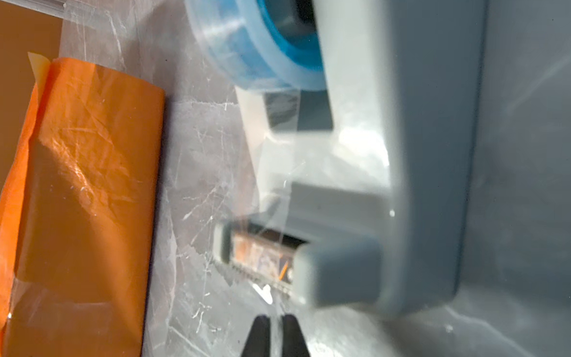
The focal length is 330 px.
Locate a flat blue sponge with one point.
I'd need a view that shows the flat blue sponge, and this one doesn't.

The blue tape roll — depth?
5.9 centimetres or so.

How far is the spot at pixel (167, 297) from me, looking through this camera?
Somewhere near 21.1 centimetres.

